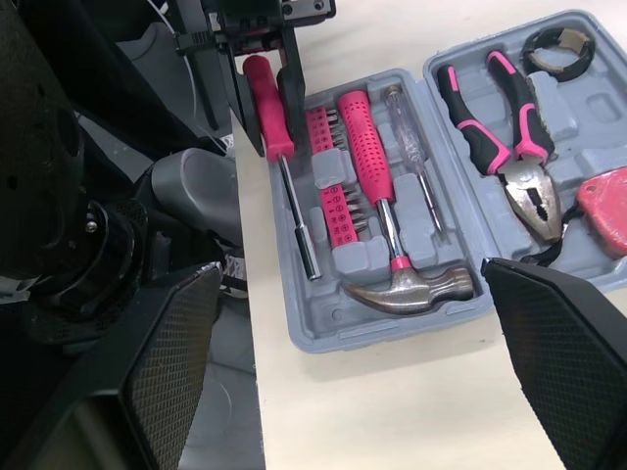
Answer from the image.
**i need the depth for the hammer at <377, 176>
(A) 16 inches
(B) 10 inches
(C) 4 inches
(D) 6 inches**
(B)

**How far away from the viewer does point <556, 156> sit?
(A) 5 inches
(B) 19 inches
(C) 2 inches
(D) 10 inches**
(D)

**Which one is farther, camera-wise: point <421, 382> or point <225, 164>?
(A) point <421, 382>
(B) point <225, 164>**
(B)

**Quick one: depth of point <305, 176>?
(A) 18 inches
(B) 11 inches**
(B)

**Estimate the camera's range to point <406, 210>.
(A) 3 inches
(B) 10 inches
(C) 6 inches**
(B)

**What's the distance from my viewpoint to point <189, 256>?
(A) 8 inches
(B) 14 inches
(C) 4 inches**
(B)

